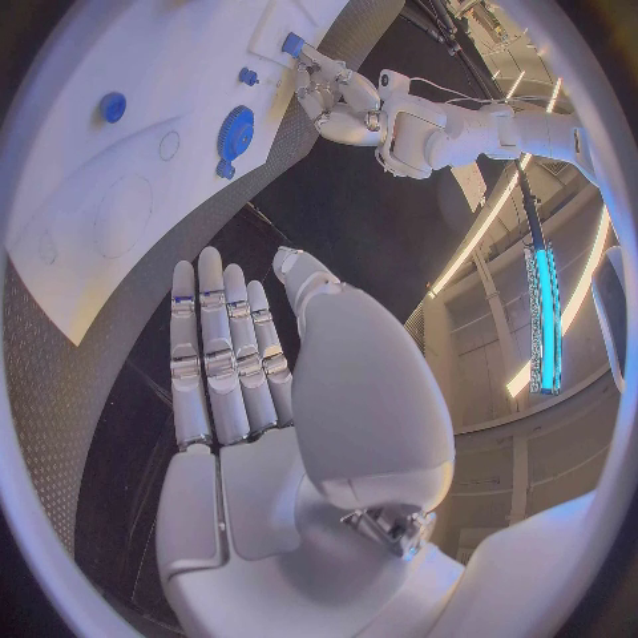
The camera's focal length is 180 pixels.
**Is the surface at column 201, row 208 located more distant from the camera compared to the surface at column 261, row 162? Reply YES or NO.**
NO

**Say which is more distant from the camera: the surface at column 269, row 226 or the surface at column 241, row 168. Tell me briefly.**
Looks like the surface at column 269, row 226.

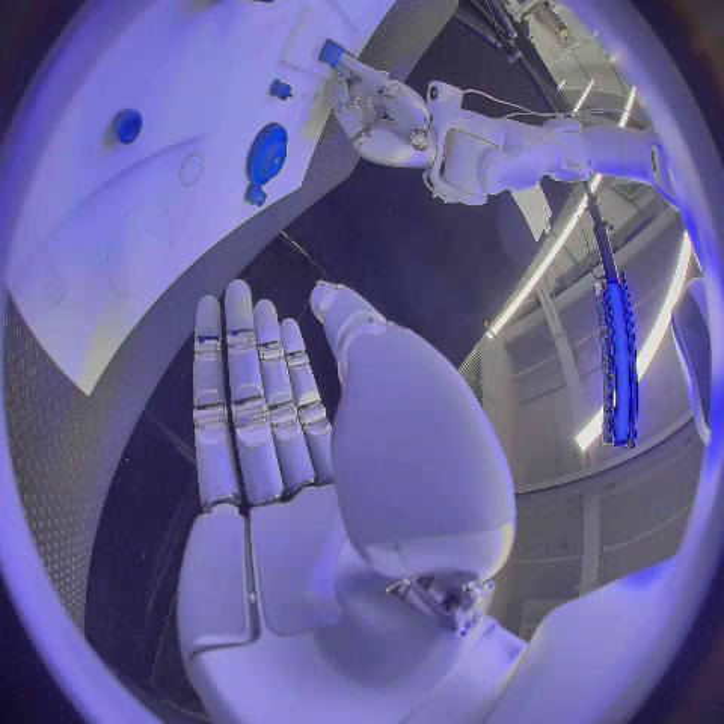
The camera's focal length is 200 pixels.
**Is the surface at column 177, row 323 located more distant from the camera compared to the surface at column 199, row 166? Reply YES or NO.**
YES

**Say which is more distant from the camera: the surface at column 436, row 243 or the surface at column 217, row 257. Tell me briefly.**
Looks like the surface at column 436, row 243.

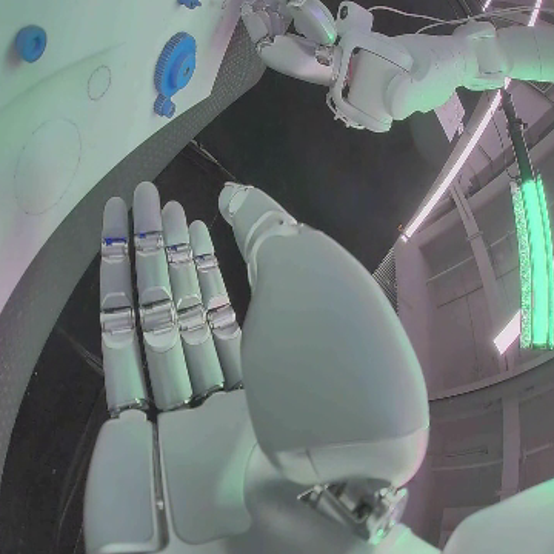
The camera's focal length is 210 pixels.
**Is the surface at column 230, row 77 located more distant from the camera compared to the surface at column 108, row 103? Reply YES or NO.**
YES

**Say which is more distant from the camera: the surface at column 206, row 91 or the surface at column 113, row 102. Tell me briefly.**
Looks like the surface at column 206, row 91.

